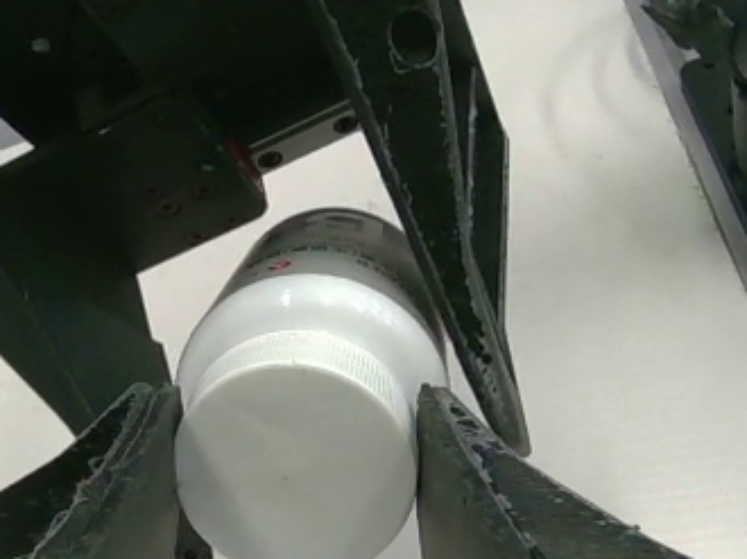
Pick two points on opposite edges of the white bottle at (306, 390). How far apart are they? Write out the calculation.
Actual size ≈ 4.1 cm
Edge pixels: (184, 356), (413, 421)
Apparent size = √((413 - 184)² + (421 - 356)²) = 238 px
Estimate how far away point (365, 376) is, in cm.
13.6
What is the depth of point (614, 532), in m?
0.087
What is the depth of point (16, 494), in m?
0.097
